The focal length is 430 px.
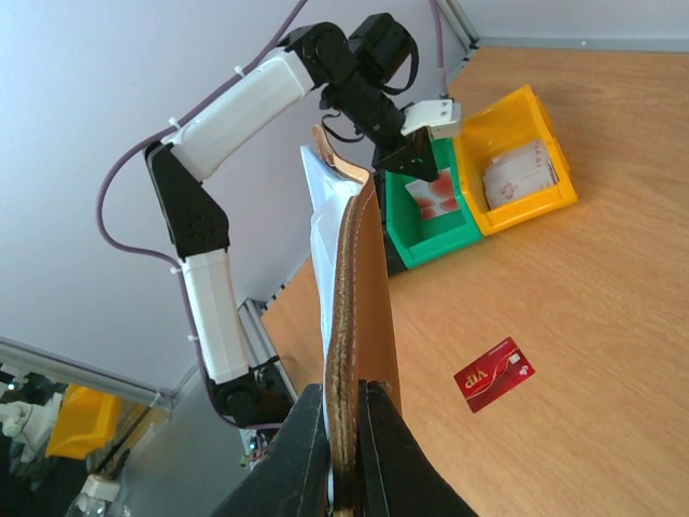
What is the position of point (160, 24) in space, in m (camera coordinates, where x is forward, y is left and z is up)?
(0.646, 0.278, 0.356)

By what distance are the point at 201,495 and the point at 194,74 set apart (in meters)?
0.715

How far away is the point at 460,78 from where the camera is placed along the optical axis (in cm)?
81.7

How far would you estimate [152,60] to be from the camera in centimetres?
66.3

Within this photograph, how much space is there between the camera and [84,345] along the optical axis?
2.699 ft

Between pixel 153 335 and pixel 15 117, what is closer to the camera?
pixel 15 117

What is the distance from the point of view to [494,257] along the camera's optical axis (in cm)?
56.5

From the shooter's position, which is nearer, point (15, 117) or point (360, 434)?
point (360, 434)

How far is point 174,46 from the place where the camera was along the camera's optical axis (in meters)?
0.669

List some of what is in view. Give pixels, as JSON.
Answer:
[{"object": "card holder", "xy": [361, 291]}]

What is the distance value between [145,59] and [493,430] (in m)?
0.715

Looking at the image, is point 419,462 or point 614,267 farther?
point 614,267

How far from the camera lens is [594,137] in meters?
0.551

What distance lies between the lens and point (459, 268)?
598 mm

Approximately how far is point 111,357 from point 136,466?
0.261 m

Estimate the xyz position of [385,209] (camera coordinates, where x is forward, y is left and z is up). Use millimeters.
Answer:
(639, -67, 69)

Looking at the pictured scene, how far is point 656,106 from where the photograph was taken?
0.516m

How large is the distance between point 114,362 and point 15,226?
1.086 feet
